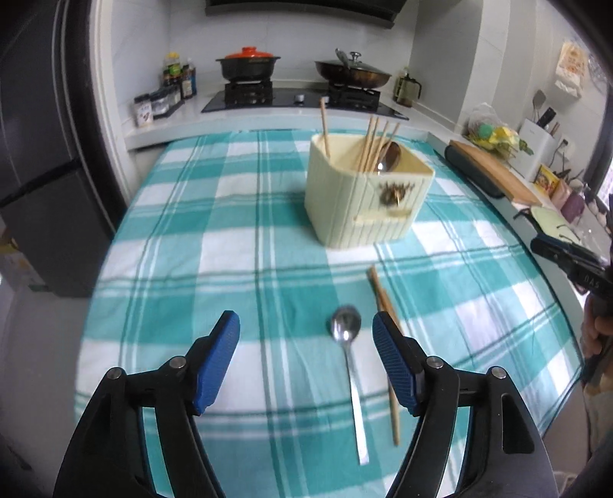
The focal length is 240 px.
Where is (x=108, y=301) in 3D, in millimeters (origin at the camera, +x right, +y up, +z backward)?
(-268, -66, -237)

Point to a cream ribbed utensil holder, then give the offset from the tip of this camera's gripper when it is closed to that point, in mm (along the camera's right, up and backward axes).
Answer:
(367, 195), offset (76, 104, -140)

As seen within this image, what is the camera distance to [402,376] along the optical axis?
7.6 cm

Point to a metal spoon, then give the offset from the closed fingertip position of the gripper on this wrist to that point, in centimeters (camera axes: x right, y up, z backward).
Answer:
(351,367), offset (4.9, -8.6, -9.6)

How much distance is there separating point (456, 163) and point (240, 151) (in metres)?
0.625

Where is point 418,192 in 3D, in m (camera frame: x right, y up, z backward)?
(0.156, 0.084, -0.290)

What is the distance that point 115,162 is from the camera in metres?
0.501

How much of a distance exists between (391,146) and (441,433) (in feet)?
1.279

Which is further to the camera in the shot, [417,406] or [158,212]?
[158,212]

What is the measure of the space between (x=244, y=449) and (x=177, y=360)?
0.167 metres

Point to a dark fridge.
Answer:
[41,172]

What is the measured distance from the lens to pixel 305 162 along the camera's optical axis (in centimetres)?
50.7

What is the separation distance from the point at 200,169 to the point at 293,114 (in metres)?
0.327

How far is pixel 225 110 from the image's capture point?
0.619m

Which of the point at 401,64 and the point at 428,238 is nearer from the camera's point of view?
the point at 428,238

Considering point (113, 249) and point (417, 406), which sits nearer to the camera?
point (417, 406)

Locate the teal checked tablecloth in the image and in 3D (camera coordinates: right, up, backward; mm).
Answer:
[229, 238], at (-110, 23, -335)

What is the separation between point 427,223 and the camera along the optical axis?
40.1 centimetres

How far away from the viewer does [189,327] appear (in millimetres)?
238

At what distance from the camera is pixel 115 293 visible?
0.812 ft

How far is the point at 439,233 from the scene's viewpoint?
38.6 centimetres
